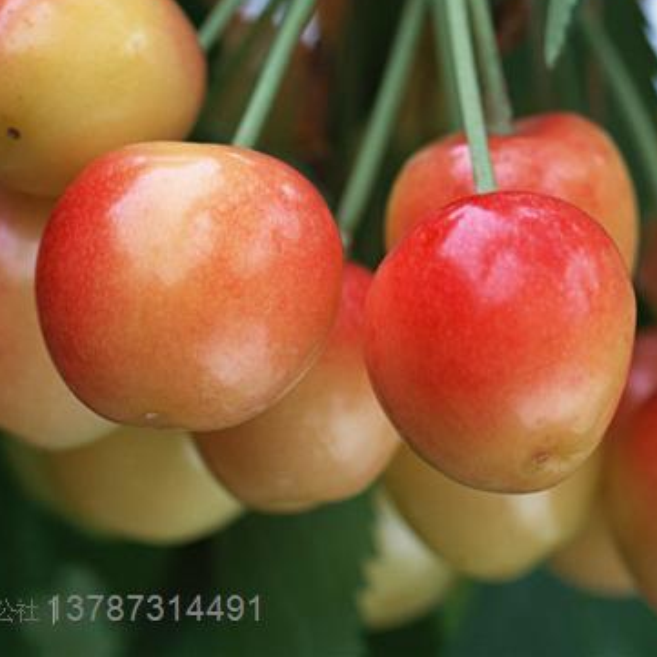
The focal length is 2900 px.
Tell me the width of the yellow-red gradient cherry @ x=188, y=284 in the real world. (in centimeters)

2.1

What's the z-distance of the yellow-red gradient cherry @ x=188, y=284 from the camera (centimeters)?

19.3

